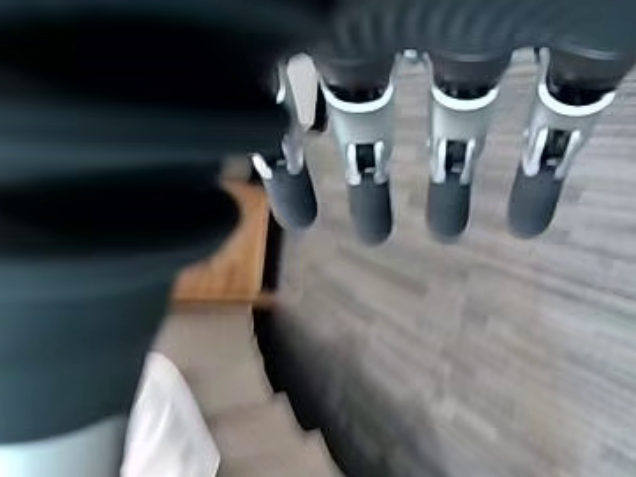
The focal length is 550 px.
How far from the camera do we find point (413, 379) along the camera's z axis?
1.154 m

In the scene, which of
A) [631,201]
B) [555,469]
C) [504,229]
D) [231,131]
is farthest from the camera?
[504,229]

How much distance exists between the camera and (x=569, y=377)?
2.561ft

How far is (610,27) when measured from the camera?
84 mm

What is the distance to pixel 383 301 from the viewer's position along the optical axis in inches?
50.78

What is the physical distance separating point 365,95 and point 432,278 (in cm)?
102.0

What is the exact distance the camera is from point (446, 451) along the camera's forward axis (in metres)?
1.028

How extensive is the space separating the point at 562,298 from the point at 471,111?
0.763 metres

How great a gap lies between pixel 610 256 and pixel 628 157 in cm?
13.4

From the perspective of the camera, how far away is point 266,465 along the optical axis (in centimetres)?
102.0

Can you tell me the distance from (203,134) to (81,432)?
0.055 meters

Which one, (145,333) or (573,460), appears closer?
(145,333)

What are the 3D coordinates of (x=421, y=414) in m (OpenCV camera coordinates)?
(0.217, 0.369, 1.115)

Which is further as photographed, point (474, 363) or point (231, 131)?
point (474, 363)

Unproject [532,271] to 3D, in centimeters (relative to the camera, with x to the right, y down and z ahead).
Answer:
(34.8, 5.2, 86.8)

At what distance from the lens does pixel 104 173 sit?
0.066 meters

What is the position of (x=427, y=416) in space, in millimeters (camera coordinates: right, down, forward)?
(225, 369, 1101)

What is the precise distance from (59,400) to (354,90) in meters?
0.086

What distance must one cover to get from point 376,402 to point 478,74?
49.22 inches

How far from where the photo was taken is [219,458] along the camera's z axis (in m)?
1.030

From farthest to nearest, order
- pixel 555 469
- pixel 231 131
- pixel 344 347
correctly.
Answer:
pixel 344 347, pixel 555 469, pixel 231 131

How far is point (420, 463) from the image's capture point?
3.635 ft
